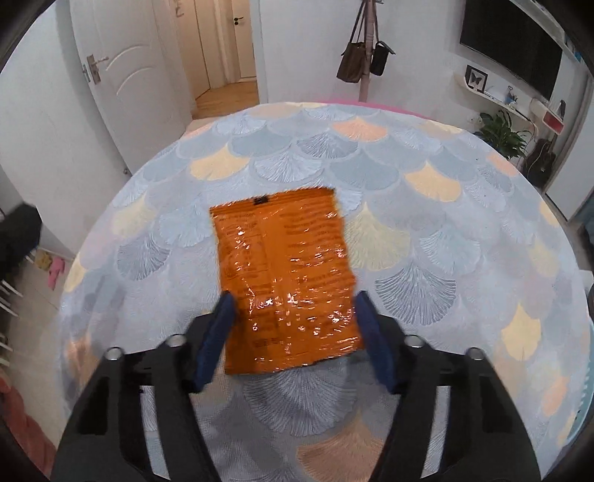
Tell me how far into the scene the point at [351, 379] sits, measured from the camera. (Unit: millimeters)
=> 101 millimetres.
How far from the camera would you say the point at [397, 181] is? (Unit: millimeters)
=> 171 millimetres.
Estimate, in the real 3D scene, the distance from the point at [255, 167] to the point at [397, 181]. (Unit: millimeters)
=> 120 millimetres.
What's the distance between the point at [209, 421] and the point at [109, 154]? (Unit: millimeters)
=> 1531 millimetres.
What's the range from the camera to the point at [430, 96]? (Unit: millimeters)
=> 1173 millimetres.
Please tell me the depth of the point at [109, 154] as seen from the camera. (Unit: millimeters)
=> 959 millimetres.
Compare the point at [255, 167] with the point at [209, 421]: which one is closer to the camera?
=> The point at [209, 421].
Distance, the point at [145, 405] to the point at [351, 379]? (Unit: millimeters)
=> 123 millimetres.
